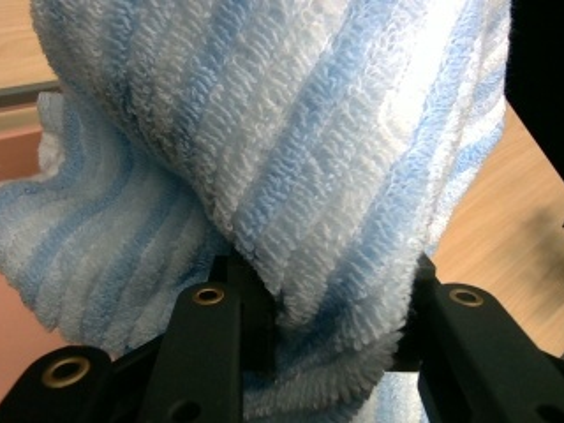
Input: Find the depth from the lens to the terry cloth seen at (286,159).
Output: 2.7 inches.
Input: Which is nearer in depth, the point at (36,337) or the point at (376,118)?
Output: The point at (376,118).
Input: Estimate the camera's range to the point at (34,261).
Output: 3.8 inches.
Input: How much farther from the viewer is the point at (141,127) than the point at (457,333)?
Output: 0.8 inches.
